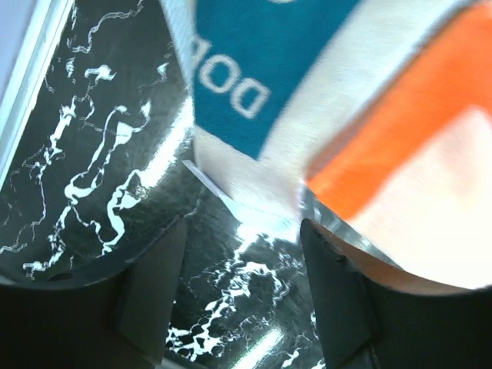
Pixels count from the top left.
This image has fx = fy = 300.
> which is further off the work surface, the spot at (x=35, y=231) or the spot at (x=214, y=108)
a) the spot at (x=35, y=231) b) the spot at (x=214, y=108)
b)
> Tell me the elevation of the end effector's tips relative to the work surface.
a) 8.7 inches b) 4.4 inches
b)
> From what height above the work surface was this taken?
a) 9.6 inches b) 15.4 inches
a)
